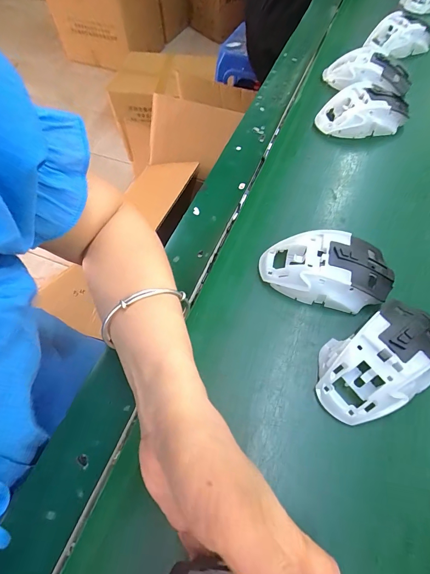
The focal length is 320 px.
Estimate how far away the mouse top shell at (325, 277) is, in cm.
28.7
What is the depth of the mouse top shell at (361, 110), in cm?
39.5
